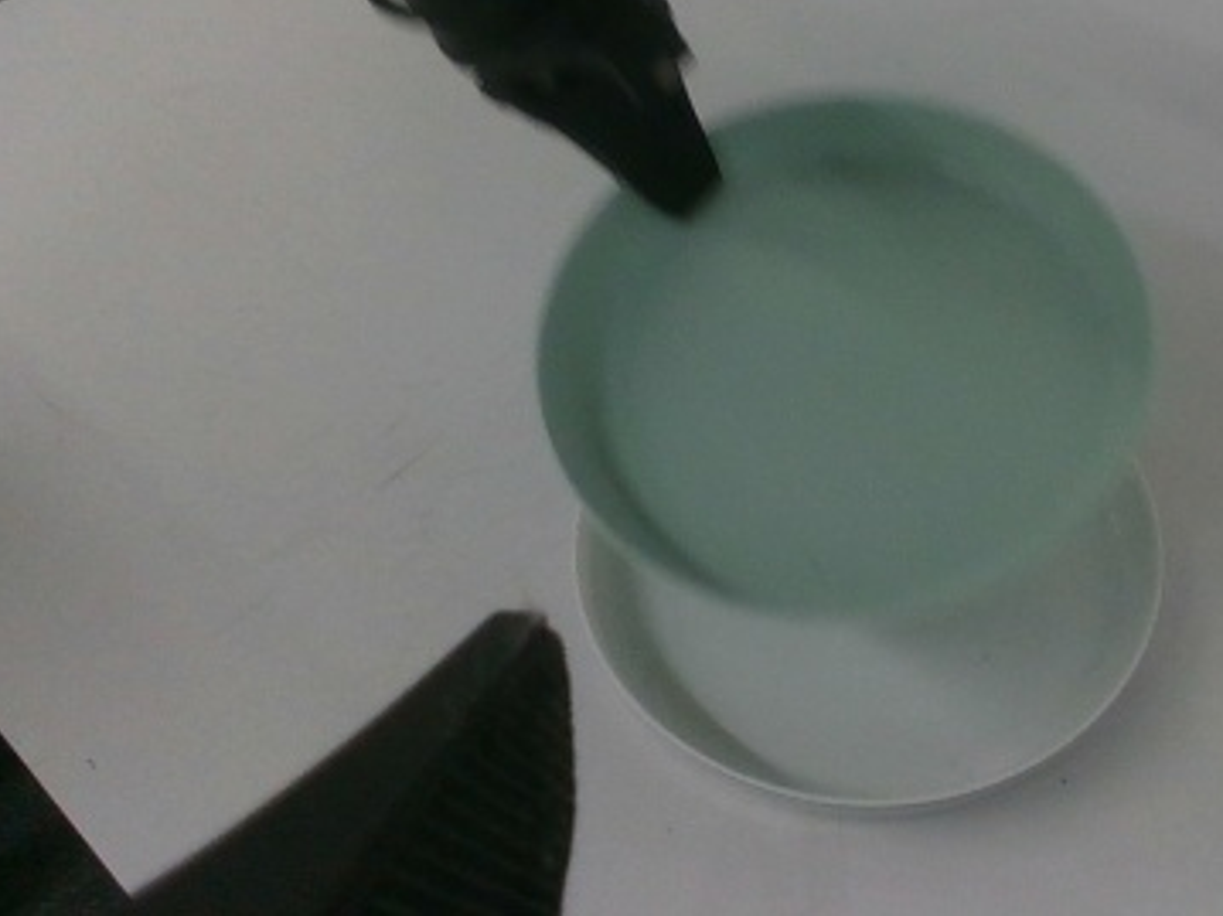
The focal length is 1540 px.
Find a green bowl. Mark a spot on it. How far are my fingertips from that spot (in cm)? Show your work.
Where the fingertips would meet: pixel (931, 726), depth ≈ 11.9 cm
Green bowl: pixel (846, 355), depth ≈ 45.1 cm
Ahead = object depth - fingertip depth = 45.1 - 11.9 = 33.2 cm
Right of the fingertips ≈ -0.4 cm
Down from the fingertips ≈ -1.9 cm
Straight-line distance = sqrt(ahead^2 + right^2 + down^2) = sqrt(33.2^2 + (-0.4)^2 + (-1.9)^2) = 33.3 cm
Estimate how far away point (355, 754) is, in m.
0.092
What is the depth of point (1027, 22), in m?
0.696
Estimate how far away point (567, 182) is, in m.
0.627
